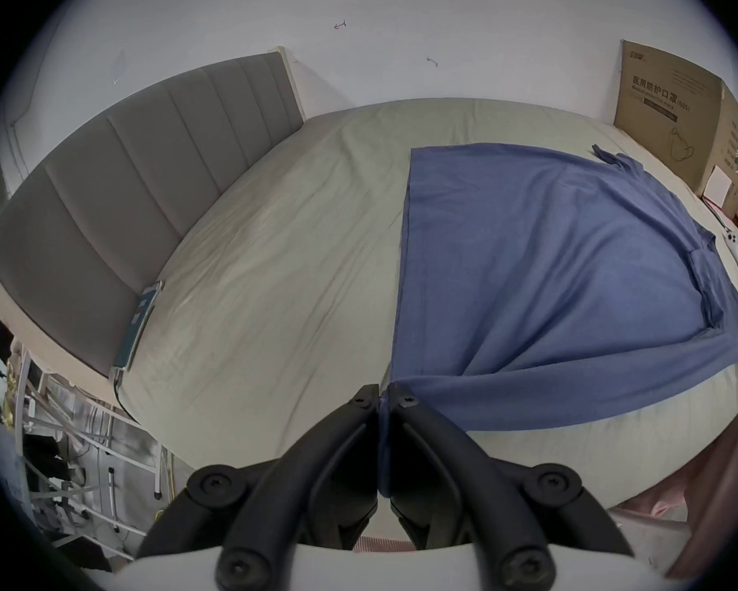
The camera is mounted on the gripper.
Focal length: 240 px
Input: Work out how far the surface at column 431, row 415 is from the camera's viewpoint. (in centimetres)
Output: Approximately 7.9 centimetres
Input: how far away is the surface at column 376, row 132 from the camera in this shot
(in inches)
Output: Approximately 19.6 inches
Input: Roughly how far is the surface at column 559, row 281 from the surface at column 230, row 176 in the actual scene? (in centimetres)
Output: Approximately 71.3 centimetres
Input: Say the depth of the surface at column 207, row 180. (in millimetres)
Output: Approximately 451 millimetres
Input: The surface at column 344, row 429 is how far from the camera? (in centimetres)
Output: Approximately 7.4 centimetres
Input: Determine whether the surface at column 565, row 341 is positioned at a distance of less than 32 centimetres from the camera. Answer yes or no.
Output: Yes
